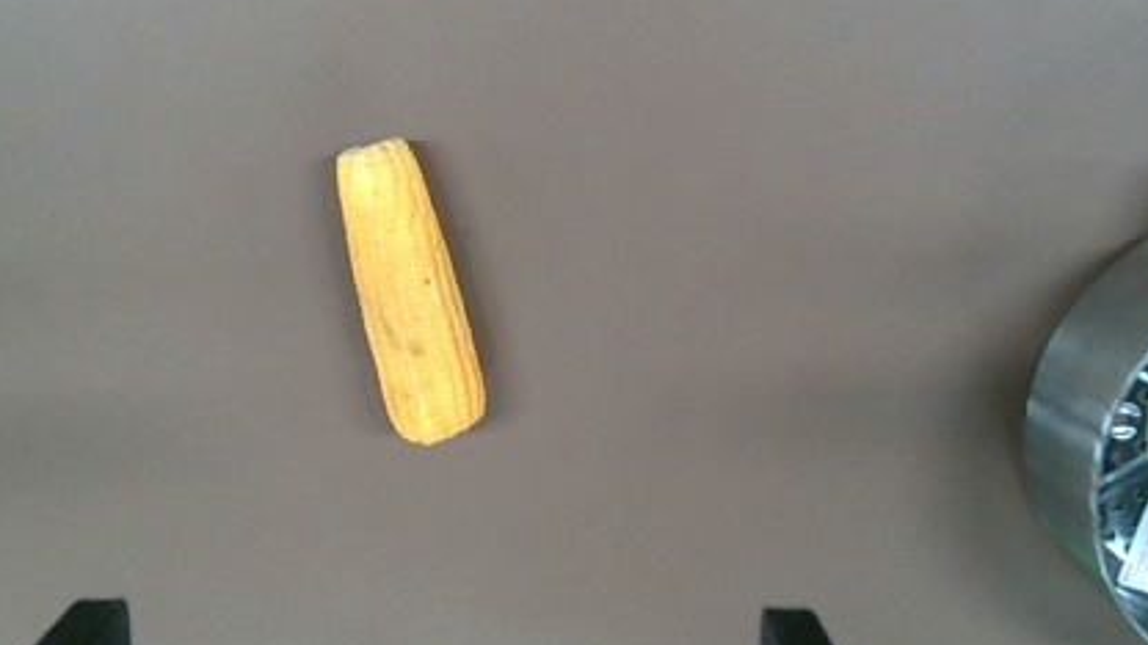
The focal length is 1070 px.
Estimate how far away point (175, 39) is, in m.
0.54
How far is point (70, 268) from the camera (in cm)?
56.7
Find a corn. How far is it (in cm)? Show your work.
Location: (412, 301)
Edges: (369, 147), (446, 437)
Apparent size = √((446 - 369)² + (437 - 147)²) = 300 px
Real size ≈ 14.9 cm
Distance = focal length · real size / apparent size = 1070 · 14.9 / 300 = 53.1 cm
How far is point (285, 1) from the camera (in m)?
0.54
